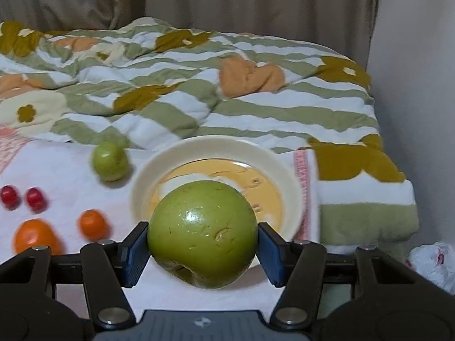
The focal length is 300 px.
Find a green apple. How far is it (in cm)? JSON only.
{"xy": [202, 229], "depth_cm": 11.5}
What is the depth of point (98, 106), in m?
0.854
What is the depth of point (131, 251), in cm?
10.6
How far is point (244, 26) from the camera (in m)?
1.355
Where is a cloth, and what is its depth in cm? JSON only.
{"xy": [56, 168], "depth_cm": 42.5}
